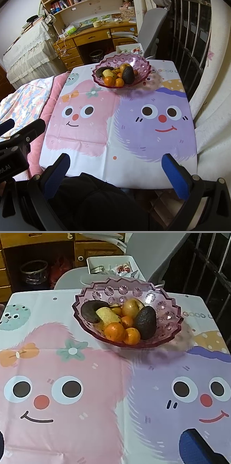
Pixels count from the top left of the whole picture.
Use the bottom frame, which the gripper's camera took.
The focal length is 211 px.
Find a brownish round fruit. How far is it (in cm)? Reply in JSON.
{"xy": [132, 308], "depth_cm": 50.3}
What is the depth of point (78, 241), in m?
1.15
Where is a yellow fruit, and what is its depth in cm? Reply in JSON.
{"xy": [108, 316], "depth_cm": 46.1}
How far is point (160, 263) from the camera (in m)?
0.66
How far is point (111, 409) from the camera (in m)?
0.42
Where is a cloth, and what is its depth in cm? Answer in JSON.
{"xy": [76, 413], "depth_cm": 41.4}
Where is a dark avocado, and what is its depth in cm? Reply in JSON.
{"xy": [146, 322], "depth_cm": 45.1}
